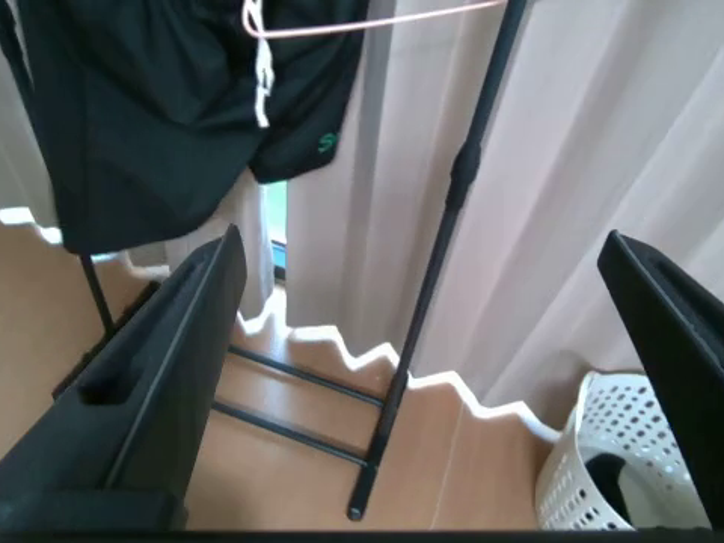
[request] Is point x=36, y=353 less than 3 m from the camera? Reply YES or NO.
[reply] YES
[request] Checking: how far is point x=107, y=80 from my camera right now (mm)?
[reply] ~612 mm
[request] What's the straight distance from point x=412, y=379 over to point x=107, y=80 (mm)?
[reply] ~1033 mm
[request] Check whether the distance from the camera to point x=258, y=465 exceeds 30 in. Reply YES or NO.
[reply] YES
